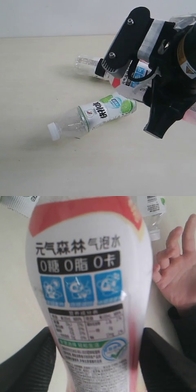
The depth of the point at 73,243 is 0.066 m.
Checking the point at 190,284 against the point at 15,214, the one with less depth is the point at 15,214.
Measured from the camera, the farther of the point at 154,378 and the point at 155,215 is the point at 155,215.
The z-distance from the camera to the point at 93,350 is 0.086 m.
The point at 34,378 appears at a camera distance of 0.085 m.
